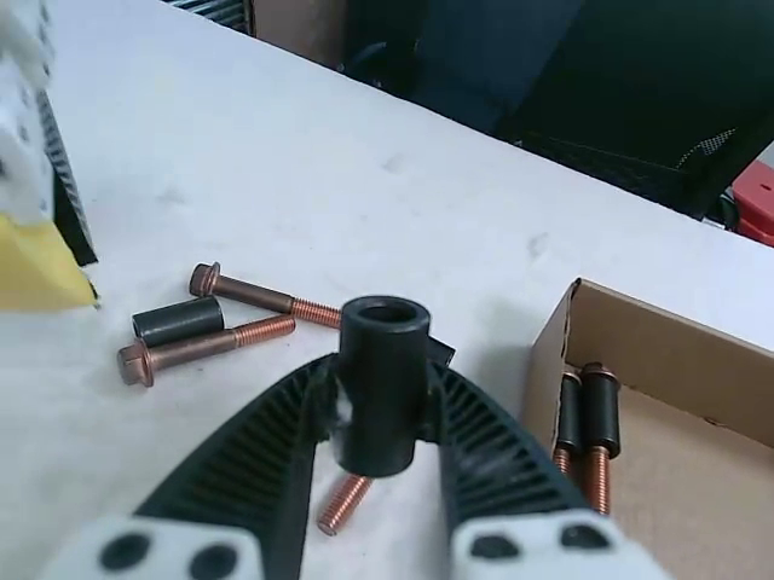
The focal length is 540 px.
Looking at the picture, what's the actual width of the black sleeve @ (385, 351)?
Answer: 0.020 metres
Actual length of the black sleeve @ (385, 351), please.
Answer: 0.043 metres
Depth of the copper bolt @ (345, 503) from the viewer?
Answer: 0.201 metres
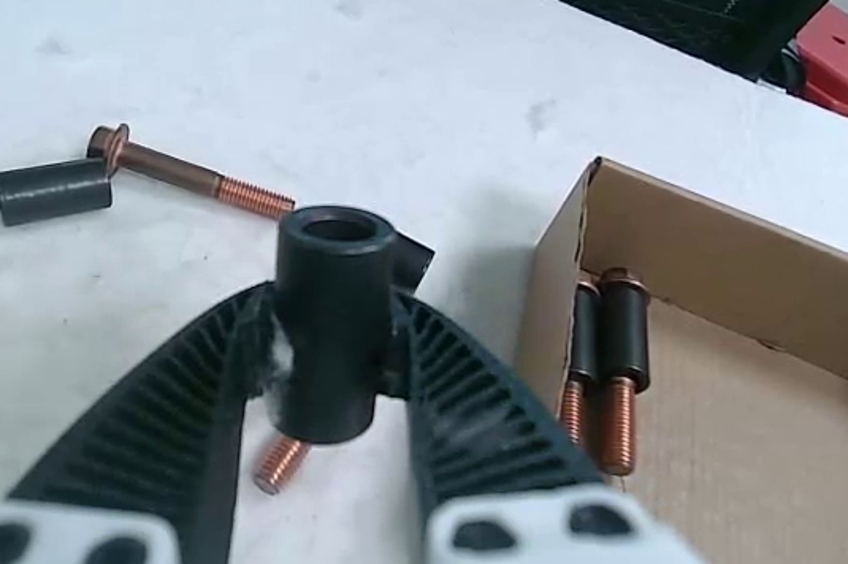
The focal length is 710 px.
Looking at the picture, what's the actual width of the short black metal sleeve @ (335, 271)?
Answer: 0.019 metres
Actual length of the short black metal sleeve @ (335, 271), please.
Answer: 0.043 metres
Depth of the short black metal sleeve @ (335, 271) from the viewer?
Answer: 0.117 metres
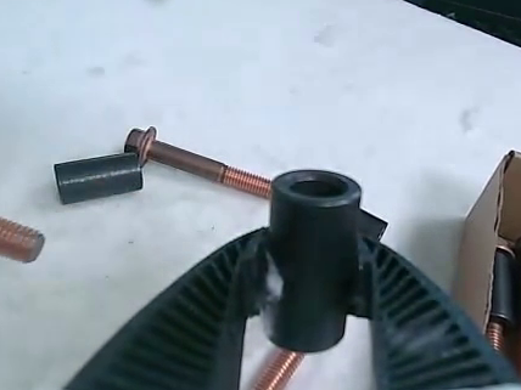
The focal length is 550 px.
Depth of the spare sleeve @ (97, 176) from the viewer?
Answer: 0.236 metres
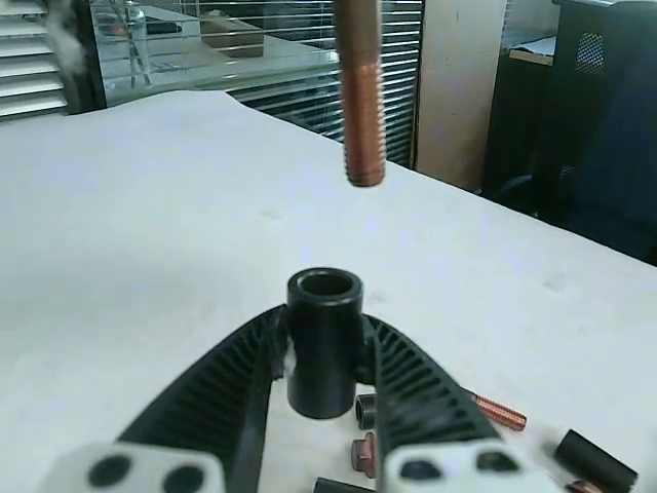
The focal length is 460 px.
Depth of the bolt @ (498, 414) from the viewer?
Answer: 0.250 metres
